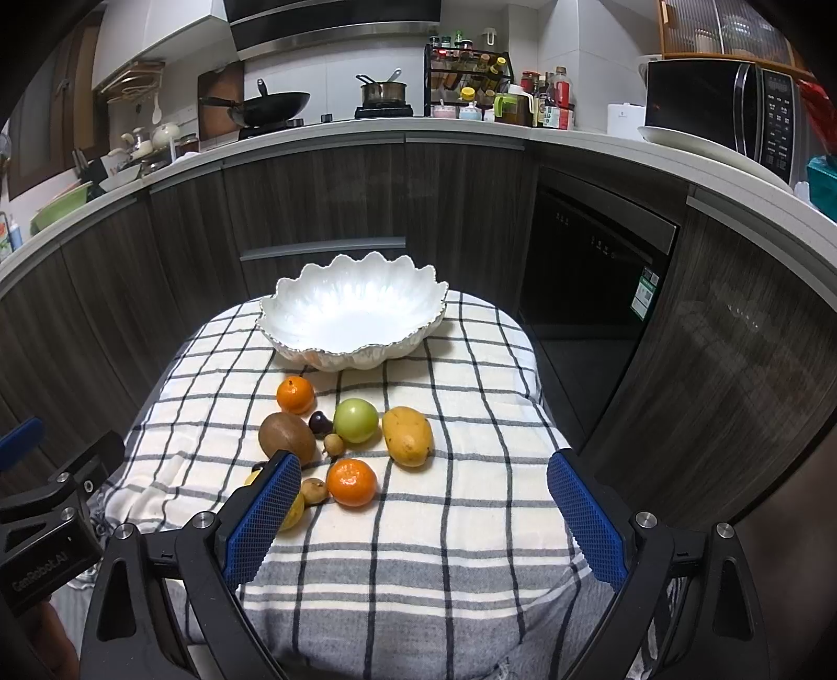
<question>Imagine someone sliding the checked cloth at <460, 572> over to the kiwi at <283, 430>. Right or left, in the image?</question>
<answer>left</answer>
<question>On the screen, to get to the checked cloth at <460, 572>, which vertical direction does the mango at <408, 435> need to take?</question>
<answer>down</answer>
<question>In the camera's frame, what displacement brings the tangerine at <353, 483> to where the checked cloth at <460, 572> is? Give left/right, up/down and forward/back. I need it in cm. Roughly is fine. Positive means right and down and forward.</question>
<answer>9, 7, -4</answer>
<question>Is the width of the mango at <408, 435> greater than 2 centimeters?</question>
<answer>yes</answer>
